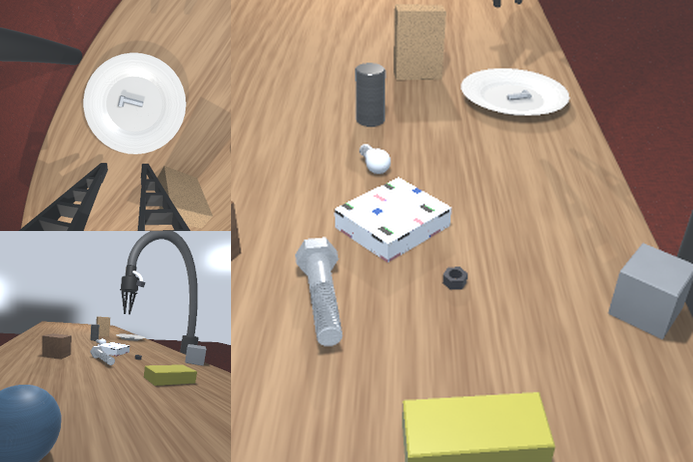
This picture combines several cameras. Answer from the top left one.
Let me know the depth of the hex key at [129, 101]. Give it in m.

0.237 m

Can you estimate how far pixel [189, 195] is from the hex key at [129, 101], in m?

0.157 m

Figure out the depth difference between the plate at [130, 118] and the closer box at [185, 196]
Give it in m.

0.056 m

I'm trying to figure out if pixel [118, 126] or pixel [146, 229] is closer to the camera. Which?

pixel [118, 126]

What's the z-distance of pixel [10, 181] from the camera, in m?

1.205 m

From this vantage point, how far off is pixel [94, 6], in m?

0.781 m

